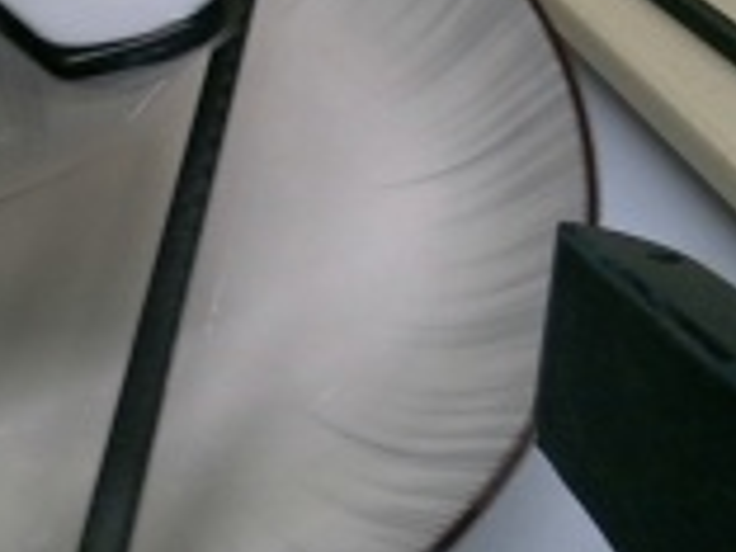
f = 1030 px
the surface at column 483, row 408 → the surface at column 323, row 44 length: 8.2 cm
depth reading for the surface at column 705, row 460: 8.3 cm
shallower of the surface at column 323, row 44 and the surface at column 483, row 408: the surface at column 483, row 408
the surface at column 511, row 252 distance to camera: 15.8 cm
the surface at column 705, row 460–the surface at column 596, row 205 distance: 7.3 cm
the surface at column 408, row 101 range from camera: 18.3 cm
